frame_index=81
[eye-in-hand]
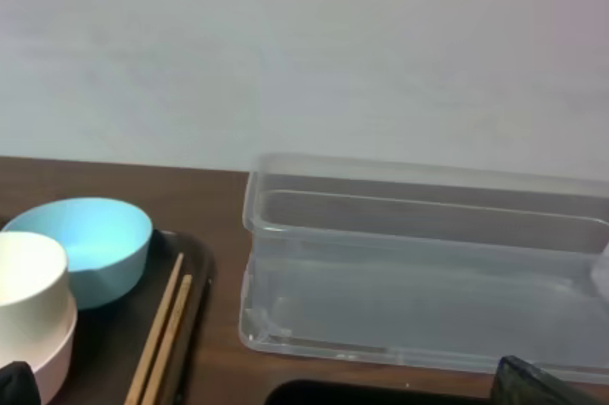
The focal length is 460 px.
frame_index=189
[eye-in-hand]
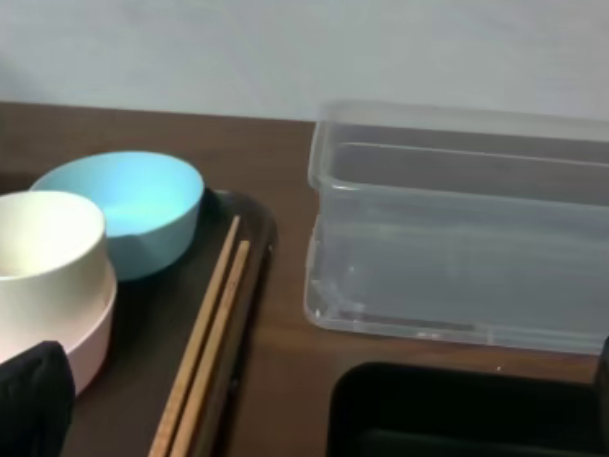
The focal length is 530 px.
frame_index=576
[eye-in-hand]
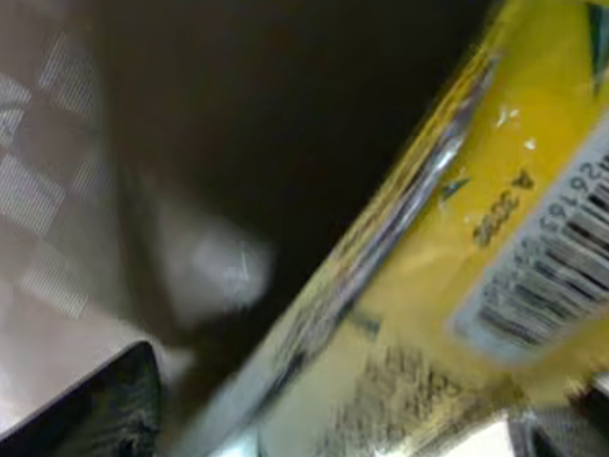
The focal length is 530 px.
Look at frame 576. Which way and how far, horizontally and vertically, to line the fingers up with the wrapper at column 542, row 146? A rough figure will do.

right: 26 mm / up: 50 mm

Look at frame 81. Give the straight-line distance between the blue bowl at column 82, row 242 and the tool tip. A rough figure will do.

approx. 366 mm

